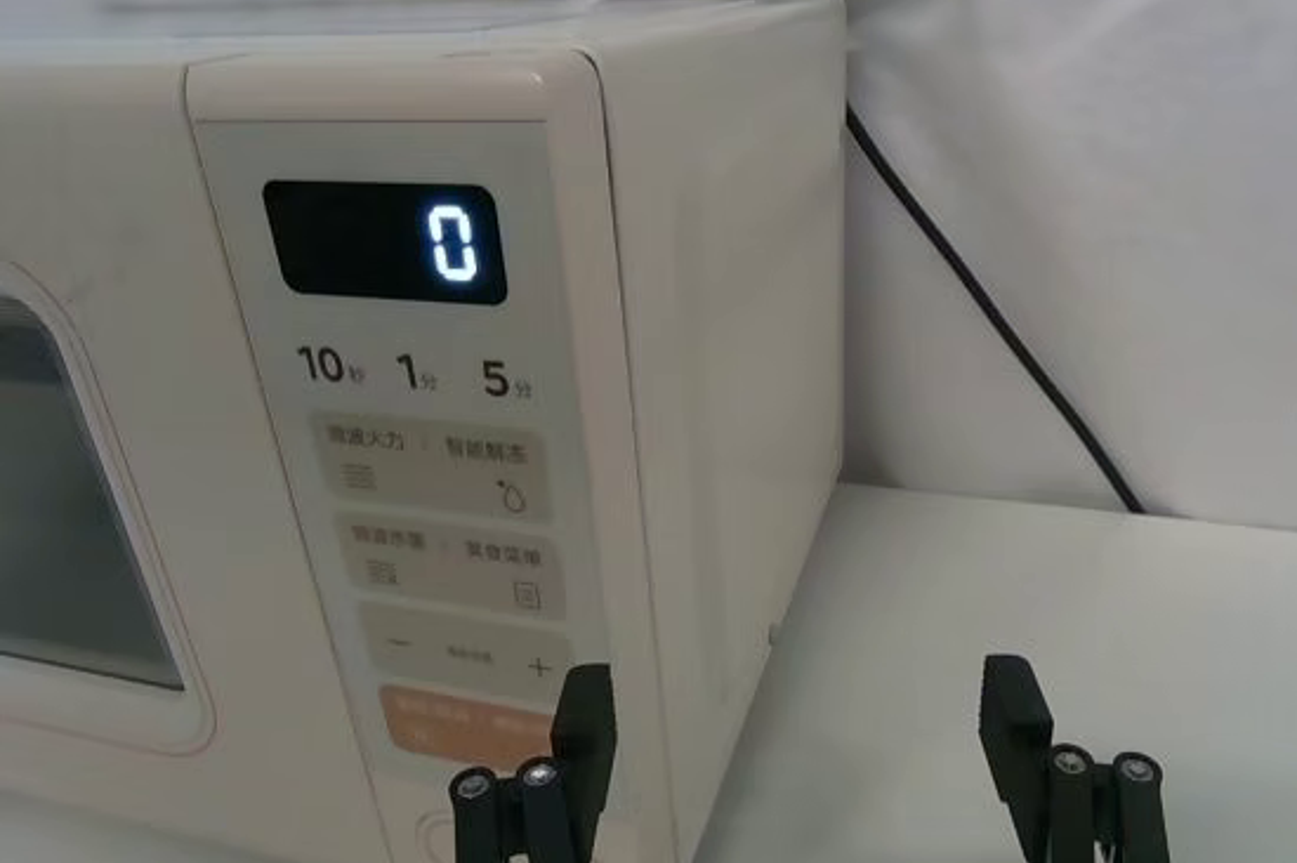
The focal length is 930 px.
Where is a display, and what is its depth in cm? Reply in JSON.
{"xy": [347, 239], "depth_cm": 18.7}
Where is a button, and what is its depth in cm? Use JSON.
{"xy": [505, 659], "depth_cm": 22.5}
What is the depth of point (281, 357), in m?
0.204
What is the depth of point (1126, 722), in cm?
35.5
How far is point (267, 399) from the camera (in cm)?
21.1
